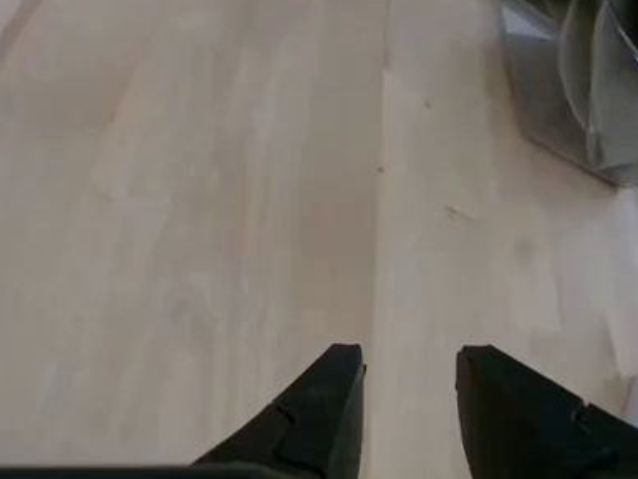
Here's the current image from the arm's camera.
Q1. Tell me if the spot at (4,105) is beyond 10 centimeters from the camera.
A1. Yes.

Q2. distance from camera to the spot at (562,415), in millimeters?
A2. The spot at (562,415) sits about 68 millimeters away.

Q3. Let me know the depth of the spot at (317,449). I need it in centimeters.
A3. Roughly 6.1 centimeters.

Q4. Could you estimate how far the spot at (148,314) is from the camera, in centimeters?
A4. Looks like 21.6 centimeters.

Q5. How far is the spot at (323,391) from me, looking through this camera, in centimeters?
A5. 7.8 centimeters.

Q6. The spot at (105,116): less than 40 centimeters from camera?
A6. Yes.

